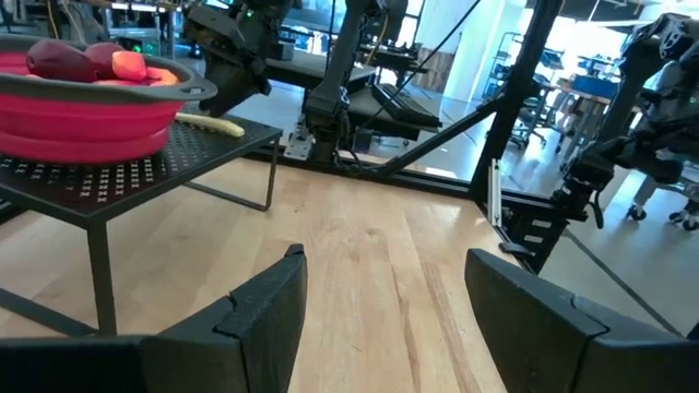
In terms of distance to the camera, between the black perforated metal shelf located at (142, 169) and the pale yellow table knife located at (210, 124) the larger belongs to the pale yellow table knife.
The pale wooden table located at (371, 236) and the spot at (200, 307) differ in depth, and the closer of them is the spot at (200, 307).
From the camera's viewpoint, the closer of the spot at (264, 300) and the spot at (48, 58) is the spot at (264, 300).
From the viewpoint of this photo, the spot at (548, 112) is 445.5 centimeters away.
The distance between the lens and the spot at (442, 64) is 491.3 centimeters.
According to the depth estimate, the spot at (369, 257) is 51.7 centimeters from the camera.
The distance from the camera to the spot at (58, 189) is 26.8 centimeters.
